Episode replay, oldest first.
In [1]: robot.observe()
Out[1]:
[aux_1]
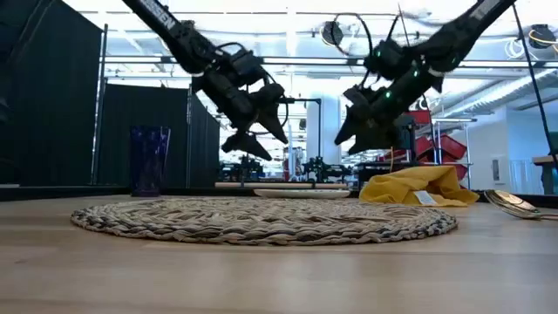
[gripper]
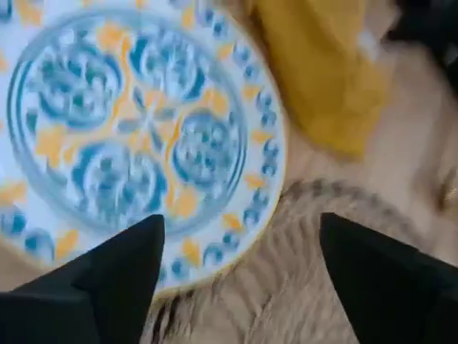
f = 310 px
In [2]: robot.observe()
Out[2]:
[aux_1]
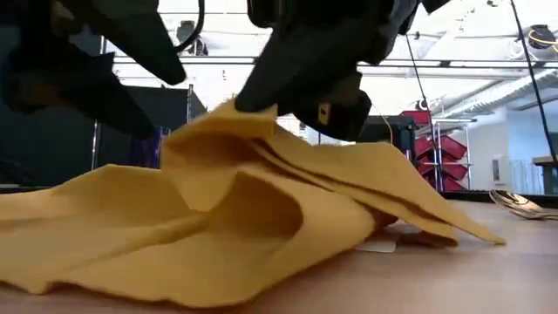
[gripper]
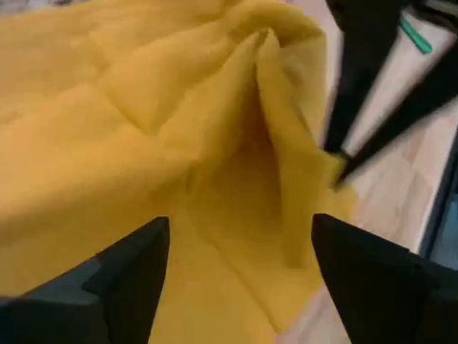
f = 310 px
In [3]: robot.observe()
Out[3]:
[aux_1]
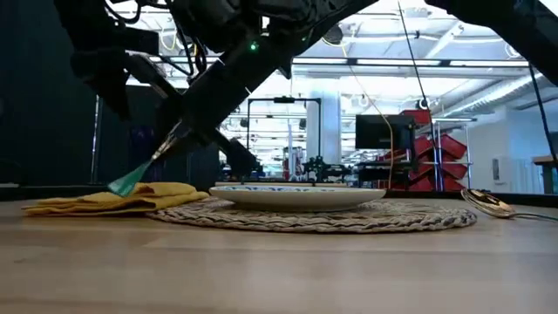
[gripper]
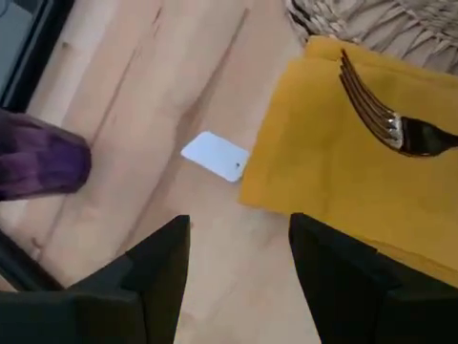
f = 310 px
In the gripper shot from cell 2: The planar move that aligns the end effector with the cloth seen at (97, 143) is 7.2 cm to the left and 1.5 cm up.
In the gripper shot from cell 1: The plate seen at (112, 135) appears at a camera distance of 18.3 cm.
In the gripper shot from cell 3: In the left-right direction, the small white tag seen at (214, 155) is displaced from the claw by 1.1 cm to the left.
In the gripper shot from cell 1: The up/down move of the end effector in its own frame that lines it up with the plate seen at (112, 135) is 1.5 cm up.
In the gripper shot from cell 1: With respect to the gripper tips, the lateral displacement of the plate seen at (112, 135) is 7.1 cm to the left.
